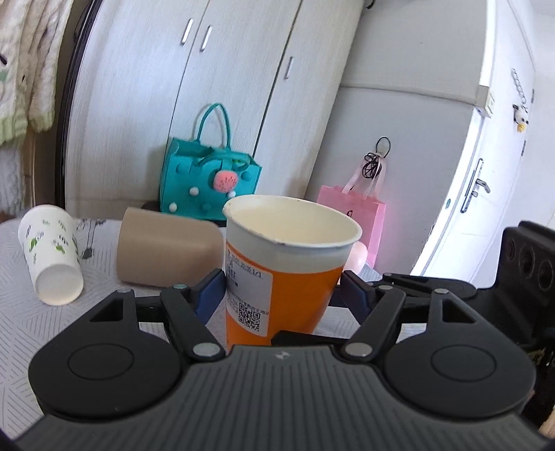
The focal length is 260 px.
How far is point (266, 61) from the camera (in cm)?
84.2
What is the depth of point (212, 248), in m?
0.242
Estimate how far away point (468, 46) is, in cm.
58.1
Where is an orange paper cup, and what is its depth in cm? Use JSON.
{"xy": [288, 248], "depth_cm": 11.4}
